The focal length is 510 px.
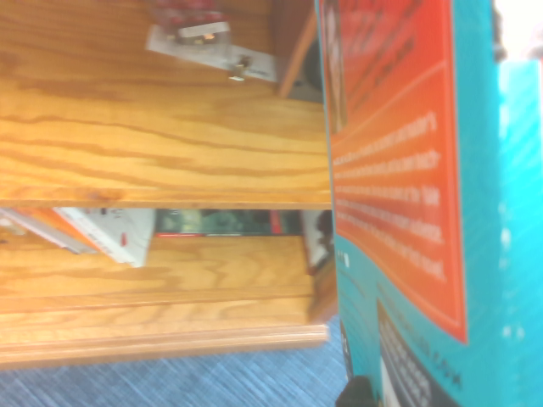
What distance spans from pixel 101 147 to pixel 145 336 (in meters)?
0.404

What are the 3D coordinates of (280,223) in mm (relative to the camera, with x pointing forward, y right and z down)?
(1017, 15, 50)

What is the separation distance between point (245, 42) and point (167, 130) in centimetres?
19.5

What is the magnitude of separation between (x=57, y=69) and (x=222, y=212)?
426 mm

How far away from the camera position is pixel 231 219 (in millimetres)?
991

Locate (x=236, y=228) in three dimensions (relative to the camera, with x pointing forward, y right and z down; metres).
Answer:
(0.985, -0.070, 0.058)

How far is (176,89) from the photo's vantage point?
68.9 centimetres

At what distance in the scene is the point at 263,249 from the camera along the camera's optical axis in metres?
1.009

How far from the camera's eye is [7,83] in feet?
2.045

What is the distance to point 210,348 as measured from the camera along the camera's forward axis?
0.924m

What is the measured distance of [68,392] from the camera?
2.909ft

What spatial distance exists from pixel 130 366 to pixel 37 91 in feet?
1.725

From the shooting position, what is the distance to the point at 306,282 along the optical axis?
100.2 cm

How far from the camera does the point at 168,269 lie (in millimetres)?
941

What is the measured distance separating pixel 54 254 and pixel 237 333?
0.347m

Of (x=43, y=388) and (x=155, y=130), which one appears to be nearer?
(x=155, y=130)

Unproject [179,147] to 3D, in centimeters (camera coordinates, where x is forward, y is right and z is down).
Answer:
(65.0, -11.8, -6.5)

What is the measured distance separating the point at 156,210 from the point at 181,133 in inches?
13.00

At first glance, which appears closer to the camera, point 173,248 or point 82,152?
point 82,152

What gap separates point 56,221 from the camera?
0.800 meters
